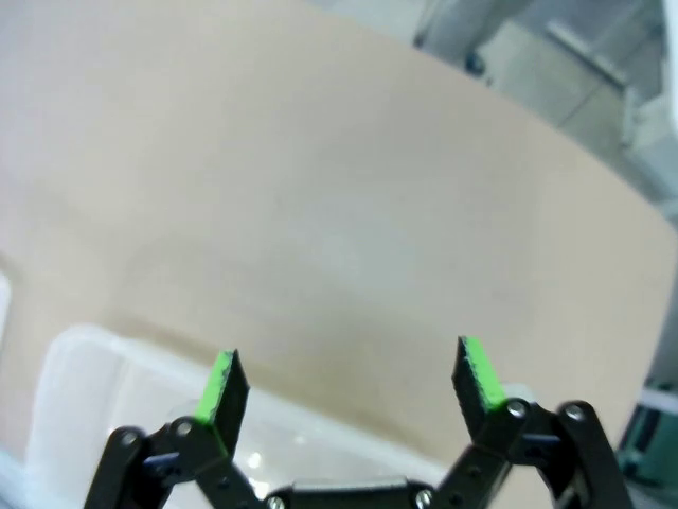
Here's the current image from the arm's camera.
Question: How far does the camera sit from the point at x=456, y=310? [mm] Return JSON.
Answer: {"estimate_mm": 334}

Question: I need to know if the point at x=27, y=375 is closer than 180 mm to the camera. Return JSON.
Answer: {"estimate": false}

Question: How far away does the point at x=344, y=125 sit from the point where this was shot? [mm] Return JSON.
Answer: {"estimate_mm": 337}

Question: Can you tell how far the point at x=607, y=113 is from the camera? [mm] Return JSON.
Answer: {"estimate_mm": 1380}

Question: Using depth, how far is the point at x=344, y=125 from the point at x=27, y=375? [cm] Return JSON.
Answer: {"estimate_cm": 41.4}

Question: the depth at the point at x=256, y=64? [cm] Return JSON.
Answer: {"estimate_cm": 33.4}

